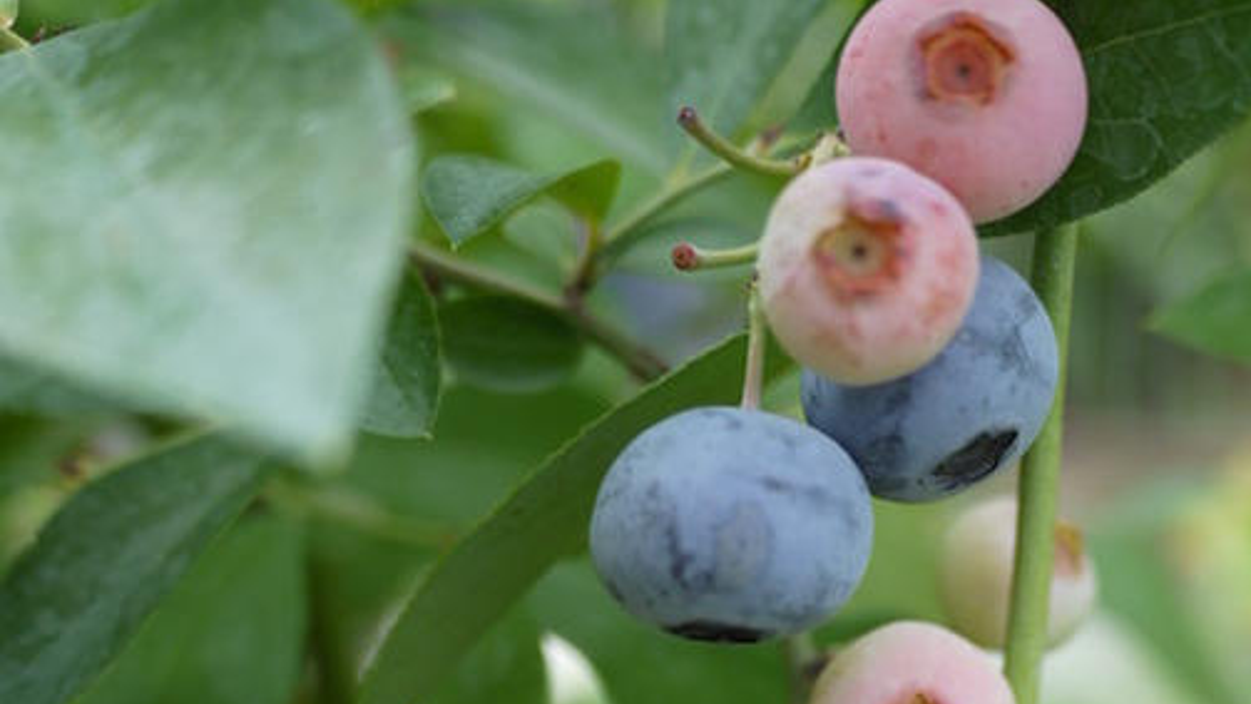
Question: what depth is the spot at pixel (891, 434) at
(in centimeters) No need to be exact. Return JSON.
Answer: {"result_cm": 16}

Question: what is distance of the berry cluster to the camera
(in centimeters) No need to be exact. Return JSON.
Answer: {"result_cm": 16}

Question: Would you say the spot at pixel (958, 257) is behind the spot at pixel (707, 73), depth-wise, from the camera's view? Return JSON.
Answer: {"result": false}

